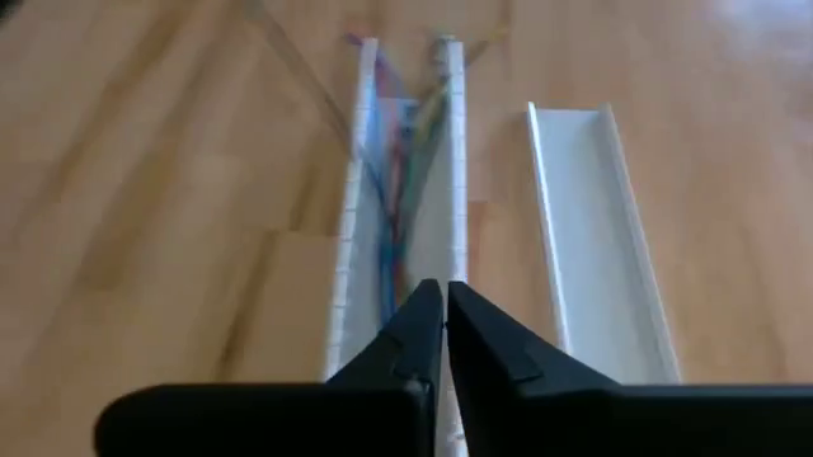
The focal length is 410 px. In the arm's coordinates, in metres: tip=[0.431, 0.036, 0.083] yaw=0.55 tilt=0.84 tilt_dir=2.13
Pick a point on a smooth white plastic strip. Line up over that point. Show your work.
Smooth white plastic strip: pixel (611, 319)
Going straight down, the gripper lands at: (430, 363)
Error right in the picture ~ 0.090 m
Error up in the picture ~ 0.021 m
Picture right, in the arm's axes = (cos(yaw), sin(yaw)) = (cos(0.55), sin(0.55)) = (0.853, 0.523)
Picture up, in the arm's axes = (-sin(yaw), cos(yaw)) = (-0.523, 0.853)
Move = error right * picture right + error up * picture up = 0.090 * (0.853, 0.523) + 0.021 * (-0.523, 0.853) = (0.066, 0.065) m
Goal = tip + move = (0.431, 0.036) + (0.066, 0.065) = (0.497, 0.101) m
Distance to move = sqrt(0.066**2 + 0.065**2) = 0.093 m
Lined up before the move (within 0.02 m)? 0.093 >= 0.02, so no
